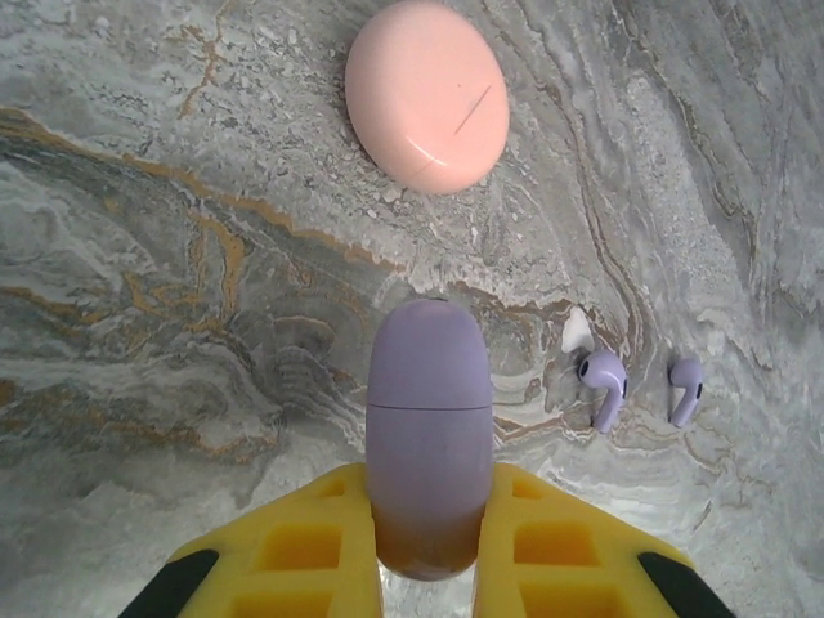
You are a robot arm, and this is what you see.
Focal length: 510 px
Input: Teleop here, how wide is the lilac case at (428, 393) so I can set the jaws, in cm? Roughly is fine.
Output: Just about 2 centimetres.
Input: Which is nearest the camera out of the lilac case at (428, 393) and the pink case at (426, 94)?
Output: The lilac case is closer.
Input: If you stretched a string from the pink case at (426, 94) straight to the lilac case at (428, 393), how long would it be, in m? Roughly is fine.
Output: Somewhere around 0.08 metres.
